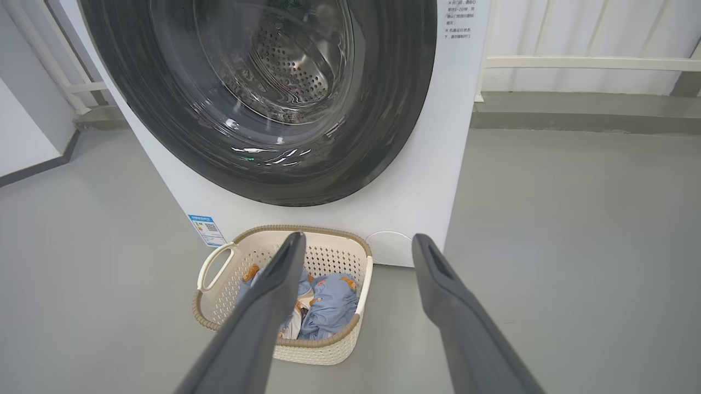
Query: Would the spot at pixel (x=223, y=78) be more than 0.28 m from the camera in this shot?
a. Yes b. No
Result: a. Yes
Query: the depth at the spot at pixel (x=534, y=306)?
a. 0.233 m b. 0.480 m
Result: b. 0.480 m
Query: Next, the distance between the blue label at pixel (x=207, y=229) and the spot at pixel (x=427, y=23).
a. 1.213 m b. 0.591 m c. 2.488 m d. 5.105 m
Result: b. 0.591 m
